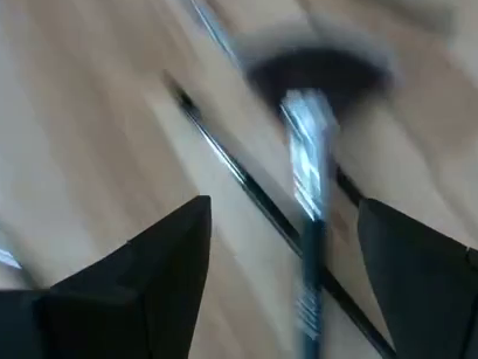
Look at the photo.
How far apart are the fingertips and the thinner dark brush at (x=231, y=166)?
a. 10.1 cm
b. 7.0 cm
b. 7.0 cm
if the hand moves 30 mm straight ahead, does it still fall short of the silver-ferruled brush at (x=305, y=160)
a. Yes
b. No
a. Yes
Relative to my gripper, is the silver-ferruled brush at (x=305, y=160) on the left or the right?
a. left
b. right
b. right
